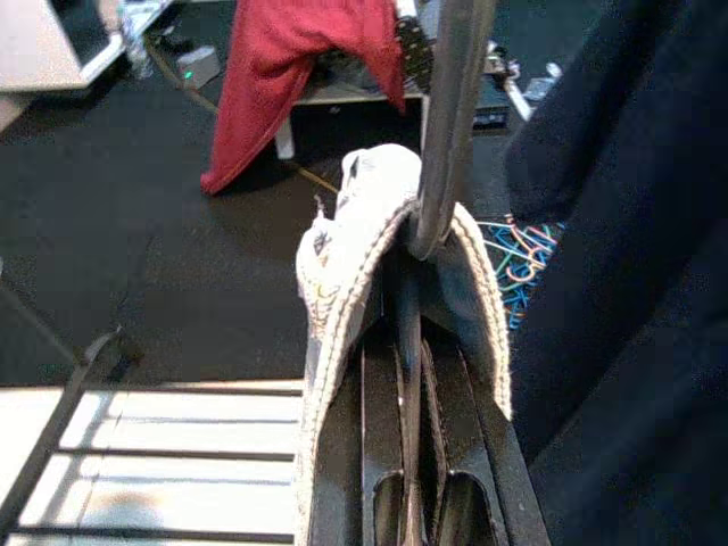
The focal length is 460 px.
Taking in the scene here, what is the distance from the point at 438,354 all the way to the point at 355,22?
3.801ft

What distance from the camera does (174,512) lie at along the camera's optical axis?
2.501ft

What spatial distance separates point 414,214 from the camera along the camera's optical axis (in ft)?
0.232

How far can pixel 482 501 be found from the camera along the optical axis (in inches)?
2.49

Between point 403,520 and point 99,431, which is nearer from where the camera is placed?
point 403,520

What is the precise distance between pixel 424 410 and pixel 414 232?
1.13 inches

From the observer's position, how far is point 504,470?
66 mm

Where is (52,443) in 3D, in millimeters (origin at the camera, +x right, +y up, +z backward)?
(-498, -281, -737)

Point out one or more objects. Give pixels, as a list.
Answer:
- grey rod (449, 124)

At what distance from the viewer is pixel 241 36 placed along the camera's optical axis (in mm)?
1120

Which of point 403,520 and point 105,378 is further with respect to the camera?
point 105,378

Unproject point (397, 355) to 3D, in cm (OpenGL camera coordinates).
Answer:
(0.6, -1.5, -8.0)

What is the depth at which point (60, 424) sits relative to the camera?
753 mm

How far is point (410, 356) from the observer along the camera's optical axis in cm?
7.8

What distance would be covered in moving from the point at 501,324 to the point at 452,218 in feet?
0.084

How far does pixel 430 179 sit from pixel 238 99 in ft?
3.994

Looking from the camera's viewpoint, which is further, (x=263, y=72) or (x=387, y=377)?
(x=263, y=72)

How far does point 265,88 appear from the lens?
112.1cm
